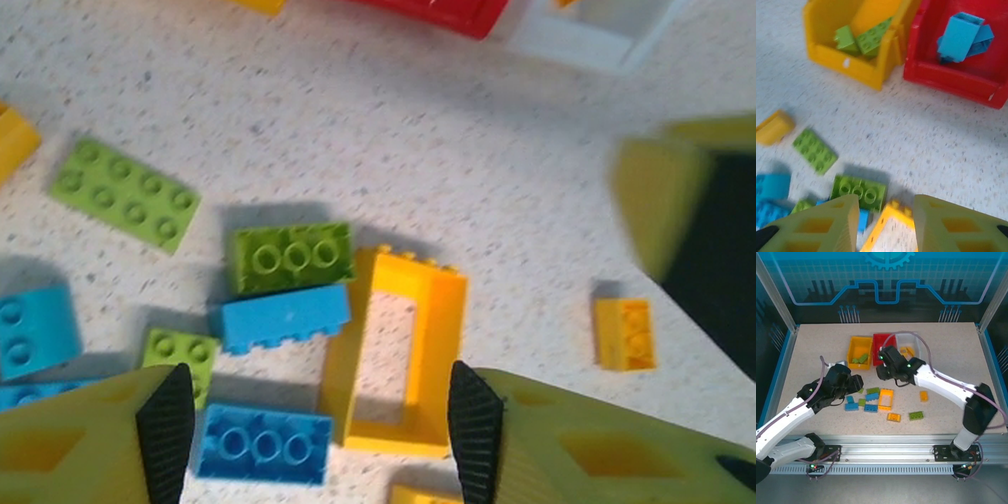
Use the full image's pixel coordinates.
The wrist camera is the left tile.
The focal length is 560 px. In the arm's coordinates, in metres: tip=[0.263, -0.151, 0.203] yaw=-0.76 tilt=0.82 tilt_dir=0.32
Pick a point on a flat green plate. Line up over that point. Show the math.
Flat green plate: pixel (125, 192)
Going straight down, the gripper lands at: (147, 345)
Offset right in the picture ≈ -0.013 m
Offset up in the picture ≈ 0.070 m
Picture right, in the arm's axes = (cos(yaw), sin(yaw)) = (cos(-0.76), sin(-0.76)) = (0.725, -0.689)
Picture up, in the arm's axes = (-sin(yaw), cos(yaw)) = (0.689, 0.725)
Move = offset right * picture right + offset up * picture up = -0.013 * (0.725, -0.689) + 0.070 * (0.689, 0.725) = (0.039, 0.060) m
Goal = tip + move = (0.263, -0.151) + (0.039, 0.060) = (0.302, -0.091) m
Distance to move = sqrt(0.039^2 + 0.060^2) = 0.072 m
Lined up to begin with (within 0.02 m)? 0.072 >= 0.02, so no
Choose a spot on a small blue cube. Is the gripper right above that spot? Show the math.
Small blue cube: pixel (33, 330)
Going straight down, the gripper lands at: (147, 345)
Offset right in the picture ≈ -0.046 m
Offset up in the picture ≈ 0.008 m
Picture right, in the arm's axes = (cos(yaw), sin(yaw)) = (cos(-0.76), sin(-0.76)) = (0.725, -0.689)
Picture up, in the arm's axes = (-sin(yaw), cos(yaw)) = (0.689, 0.725)
Move = offset right * picture right + offset up * picture up = -0.046 * (0.725, -0.689) + 0.008 * (0.689, 0.725) = (-0.028, 0.037) m
Goal = tip + move = (0.263, -0.151) + (-0.028, 0.037) = (0.235, -0.114) m
Distance to move = sqrt((-0.028)^2 + 0.037^2) = 0.046 m
Lined up (within 0.02 m)? 0.046 >= 0.02, so no
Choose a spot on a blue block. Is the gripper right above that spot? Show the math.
Blue block: pixel (282, 316)
Going straight down, the gripper lands at: (147, 345)
Offset right in the picture ≈ 0.059 m
Offset up in the picture ≈ 0.013 m
Picture right, in the arm's axes = (cos(yaw), sin(yaw)) = (cos(-0.76), sin(-0.76)) = (0.725, -0.689)
Picture up, in the arm's axes = (-sin(yaw), cos(yaw)) = (0.689, 0.725)
Move = offset right * picture right + offset up * picture up = 0.059 * (0.725, -0.689) + 0.013 * (0.689, 0.725) = (0.052, -0.031) m
Goal = tip + move = (0.263, -0.151) + (0.052, -0.031) = (0.315, -0.182) m
Distance to move = sqrt(0.052^2 + (-0.031)^2) = 0.061 m
Lined up (within 0.02 m)? 0.061 >= 0.02, so no
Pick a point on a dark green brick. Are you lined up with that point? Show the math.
Dark green brick: pixel (290, 257)
Going straight down, the gripper lands at: (147, 345)
Offset right in the picture ≈ 0.068 m
Offset up in the picture ≈ 0.043 m
Picture right, in the arm's axes = (cos(yaw), sin(yaw)) = (cos(-0.76), sin(-0.76)) = (0.725, -0.689)
Picture up, in the arm's axes = (-sin(yaw), cos(yaw)) = (0.689, 0.725)
Move = offset right * picture right + offset up * picture up = 0.068 * (0.725, -0.689) + 0.043 * (0.689, 0.725) = (0.079, -0.016) m
Goal = tip + move = (0.263, -0.151) + (0.079, -0.016) = (0.342, -0.167) m
Distance to move = sqrt(0.079^2 + (-0.016)^2) = 0.081 m
Lined up (within 0.02 m)? 0.081 >= 0.02, so no
